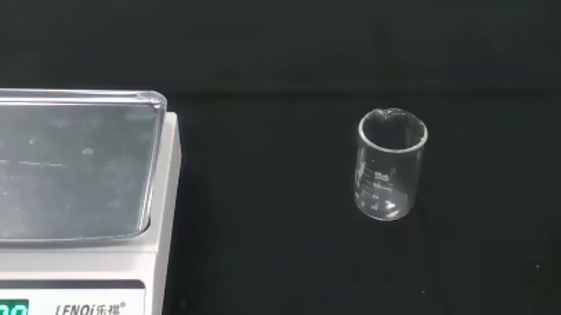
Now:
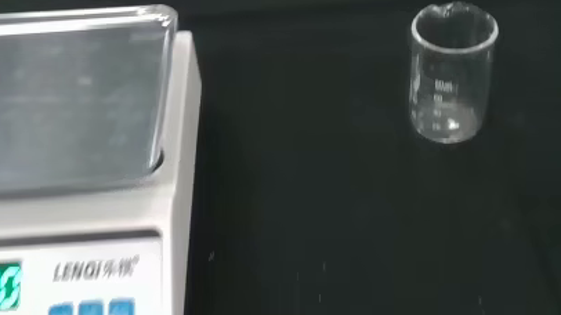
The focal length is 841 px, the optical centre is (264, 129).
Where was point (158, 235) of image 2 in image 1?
[142, 286]
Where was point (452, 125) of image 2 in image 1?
[389, 205]
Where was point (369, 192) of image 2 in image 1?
[315, 258]
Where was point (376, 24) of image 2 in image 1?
[332, 112]
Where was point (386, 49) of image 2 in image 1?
[338, 134]
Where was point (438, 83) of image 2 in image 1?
[377, 174]
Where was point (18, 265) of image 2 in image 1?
[25, 303]
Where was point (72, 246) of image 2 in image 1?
[71, 290]
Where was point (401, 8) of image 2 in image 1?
[356, 96]
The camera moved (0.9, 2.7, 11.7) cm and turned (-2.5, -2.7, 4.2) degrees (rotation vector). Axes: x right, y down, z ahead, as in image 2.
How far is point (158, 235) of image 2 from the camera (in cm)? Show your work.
Same point in image 1: (142, 286)
Lens distortion: small
With the camera's turn undone = (142, 286) rotated by (2.5, 2.7, -4.2) degrees = (193, 255)
Parallax in x = 193 − 158 = 35 px
Pixels from centre = 193 − 264 = -71 px
Depth = (focal length × move right − pixels from centre × move ahead) ÷ parallax = (841 × 0.9 − (-71) × 11.7) ÷ 35 = (756.9 − (-830.7)) ÷ 35 = 1587.6 ÷ 35 = 45.4 cm
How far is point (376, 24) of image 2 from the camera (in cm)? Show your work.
Same point in image 1: (332, 112)
Lens distortion: small
With the camera's turn undone = (332, 112) rotated by (2.5, 2.7, -4.2) degrees = (369, 69)
Parallax in y = 69 − 24 = 45 px
Pixels from centre = 69 − 129 = -60 px
Depth = (focal length × move down − pixels from centre × move ahead) ÷ parallax = (841 × 2.7 − (-60) × 11.7) ÷ 45 = (2270.7 − (-702)) ÷ 45 = 2972.7 ÷ 45 = 66.1 cm
